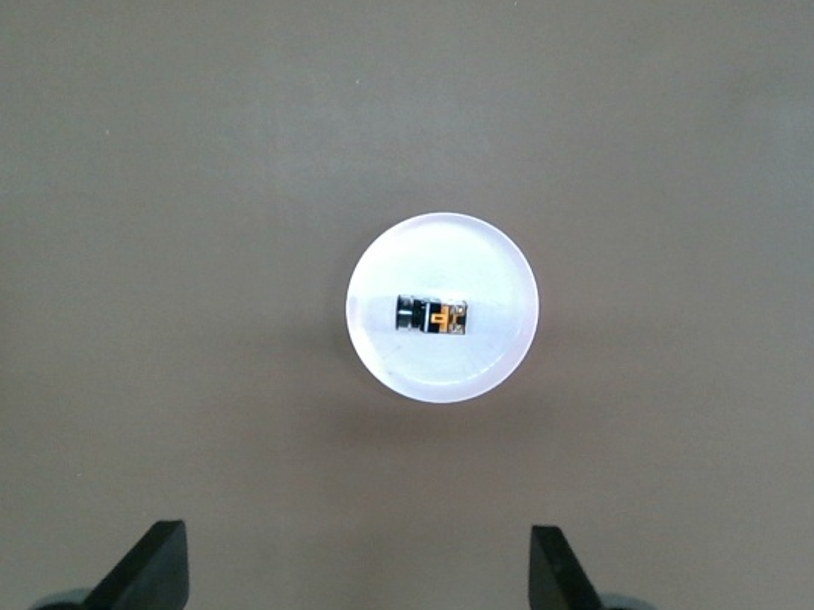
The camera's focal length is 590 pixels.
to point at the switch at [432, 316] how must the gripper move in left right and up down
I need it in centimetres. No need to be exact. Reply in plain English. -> The planar move that aligns the end effector with the switch at [432, 316] is 4 cm right and 2 cm up.
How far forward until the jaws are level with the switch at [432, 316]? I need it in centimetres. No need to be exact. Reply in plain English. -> In the pointing direction, the distance still to close between the jaws and the switch at [432, 316] is 41 cm.
